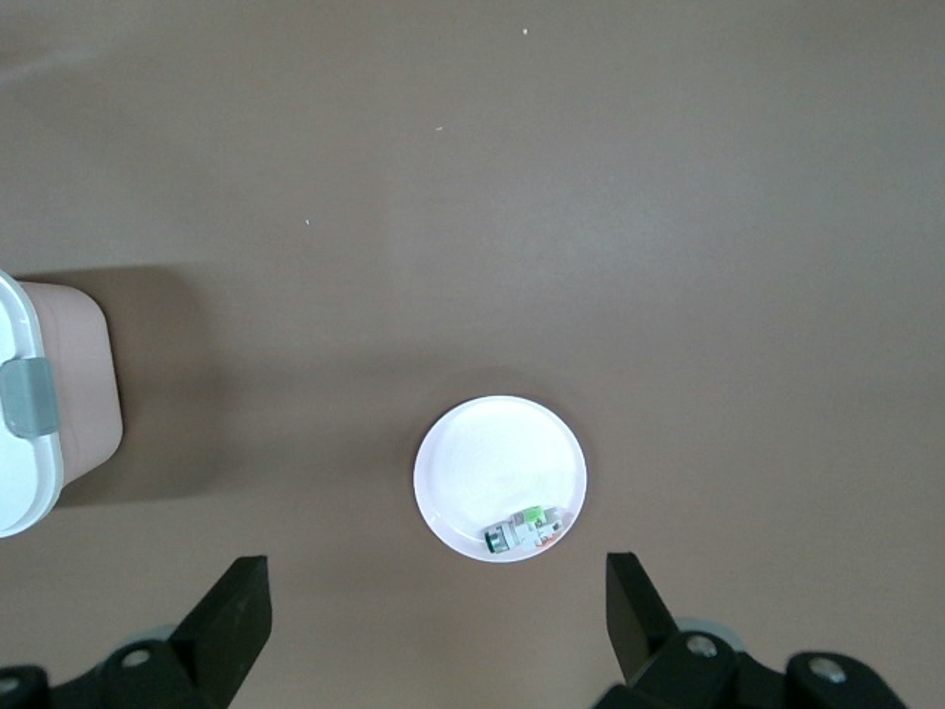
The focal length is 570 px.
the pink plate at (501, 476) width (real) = 0.187 metres.
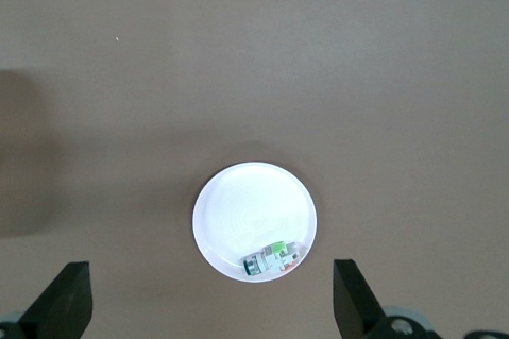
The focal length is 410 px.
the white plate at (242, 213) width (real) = 0.186 metres.
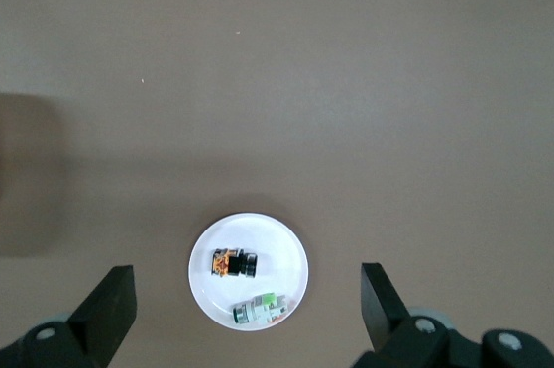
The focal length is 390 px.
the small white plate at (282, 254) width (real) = 0.186 metres.
